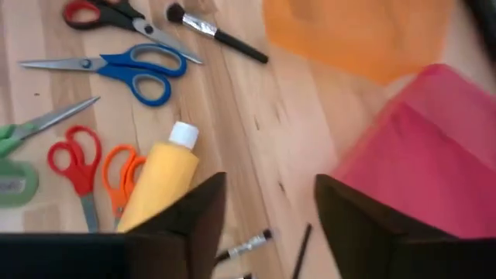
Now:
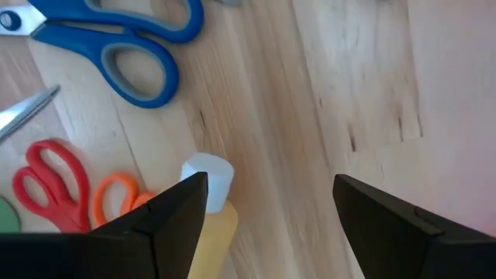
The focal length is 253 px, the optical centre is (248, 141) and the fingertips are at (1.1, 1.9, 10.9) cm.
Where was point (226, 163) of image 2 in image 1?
[194, 127]
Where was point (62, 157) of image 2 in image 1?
[89, 136]
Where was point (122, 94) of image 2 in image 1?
[139, 97]
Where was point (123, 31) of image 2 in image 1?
[145, 70]
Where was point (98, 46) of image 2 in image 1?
[131, 75]
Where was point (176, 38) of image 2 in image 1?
[172, 74]
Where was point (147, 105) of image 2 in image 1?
[152, 103]
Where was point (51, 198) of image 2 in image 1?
[73, 162]
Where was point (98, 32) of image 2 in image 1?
[132, 69]
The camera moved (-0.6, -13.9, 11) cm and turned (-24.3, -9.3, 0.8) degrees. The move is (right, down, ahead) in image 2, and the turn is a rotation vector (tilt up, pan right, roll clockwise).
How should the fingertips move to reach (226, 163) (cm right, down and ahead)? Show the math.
In image 1: (194, 127)
Lens distortion: small
Without the rotation = (194, 127) rotated by (24.3, 9.3, -0.8) degrees = (231, 12)
Parallax in y = 12 - 163 = -151 px
Pixels from centre = 12 - 141 = -129 px
Depth = (focal length × move down - pixels from centre × move ahead) / parallax = (253 × (-13.9) - (-129) × 11) / (-151) = (-3516.7 - (-1419)) / (-151) = -2097.7 / (-151) = 13.9 cm
Right of the camera = (x - centre x) × depth / focal length = (226 - 248) × 13.9 / 253 = -1.2 cm
Down from the camera = (y - centre y) × depth / focal length = (163 - 141) × 13.9 / 253 = 1.2 cm
From the fingertips = (right, down, depth) - fingertips = (-1.2, 1.2, 13.9) - (1.1, 1.9, 10.9) = (-2.3, -0.7, 3.0) cm
Between the fingers? no
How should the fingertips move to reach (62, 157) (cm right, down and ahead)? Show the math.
In image 1: (89, 136)
Lens distortion: small
Without the rotation = (89, 136) rotated by (24.3, 9.3, -0.8) degrees = (129, 28)
Parallax in y = 28 - 157 = -129 px
Pixels from centre = 28 - 141 = -113 px
Depth = (focal length × move down - pixels from centre × move ahead) / parallax = (253 × (-13.9) - (-113) × 11) / (-129) = (-3516.7 - (-1243)) / (-129) = -2273.7 / (-129) = 17.6 cm
Right of the camera ≈ -13.1 cm
Down from the camera ≈ 1.2 cm
From the fingertips = (right, down, depth) - fingertips = (-13.1, 1.2, 17.6) - (1.1, 1.9, 10.9) = (-14.2, -0.7, 6.7) cm
Between the fingers? no
